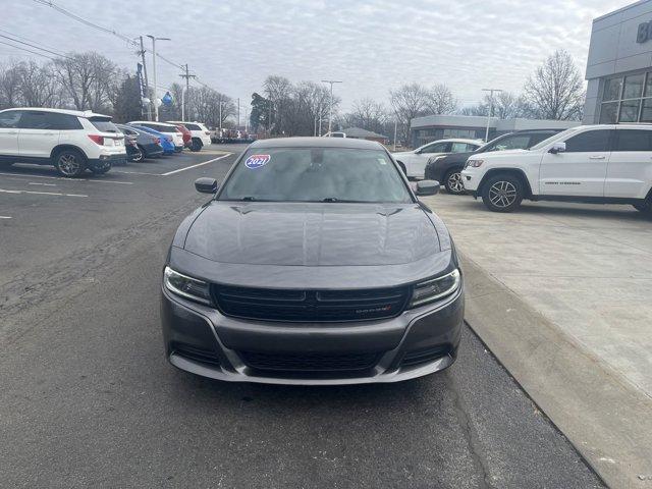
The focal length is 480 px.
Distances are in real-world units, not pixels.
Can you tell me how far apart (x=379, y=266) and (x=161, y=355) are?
178 centimetres

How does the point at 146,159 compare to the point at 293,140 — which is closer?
the point at 293,140

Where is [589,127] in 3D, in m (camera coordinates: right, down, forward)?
(5.25, -2.33, 9.67)

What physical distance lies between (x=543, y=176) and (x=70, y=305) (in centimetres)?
895

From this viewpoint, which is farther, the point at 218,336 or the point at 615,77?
the point at 615,77

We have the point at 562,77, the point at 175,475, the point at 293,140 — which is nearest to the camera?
the point at 175,475

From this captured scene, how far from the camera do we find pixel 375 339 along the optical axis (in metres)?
2.54

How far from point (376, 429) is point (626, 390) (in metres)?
1.66

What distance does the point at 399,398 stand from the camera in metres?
2.97

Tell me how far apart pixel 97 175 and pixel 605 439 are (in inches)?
646

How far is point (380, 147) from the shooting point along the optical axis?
190 inches

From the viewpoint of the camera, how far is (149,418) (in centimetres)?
269

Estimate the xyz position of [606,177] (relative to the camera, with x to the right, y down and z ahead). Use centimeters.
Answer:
(551, -131, 952)

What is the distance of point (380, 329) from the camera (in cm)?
255

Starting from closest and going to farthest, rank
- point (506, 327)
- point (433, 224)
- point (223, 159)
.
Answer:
point (433, 224) → point (506, 327) → point (223, 159)

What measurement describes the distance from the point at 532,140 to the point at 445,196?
2.65 meters

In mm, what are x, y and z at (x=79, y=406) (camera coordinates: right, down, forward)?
(-1413, 933, 2785)

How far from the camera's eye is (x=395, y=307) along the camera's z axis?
2.64m

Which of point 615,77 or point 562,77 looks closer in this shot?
point 615,77

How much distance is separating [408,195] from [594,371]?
1885mm

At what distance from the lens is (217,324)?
2.58 m

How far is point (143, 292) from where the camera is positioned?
477 cm

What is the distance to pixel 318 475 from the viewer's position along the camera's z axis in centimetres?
230
